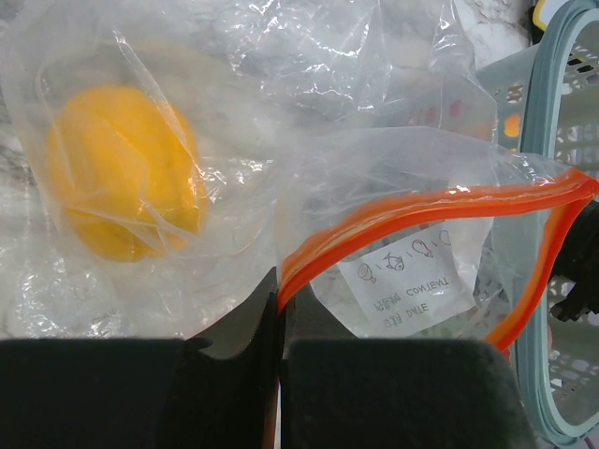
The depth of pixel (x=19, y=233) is 8.1 inches.
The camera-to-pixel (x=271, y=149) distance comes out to 11.8 inches.
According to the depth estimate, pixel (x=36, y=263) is 8.3 inches from the camera.
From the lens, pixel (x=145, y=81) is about 9.5 inches away.
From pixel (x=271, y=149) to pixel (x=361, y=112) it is 4.2 inches.
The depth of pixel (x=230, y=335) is 3.2 inches.
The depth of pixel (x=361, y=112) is 13.8 inches.
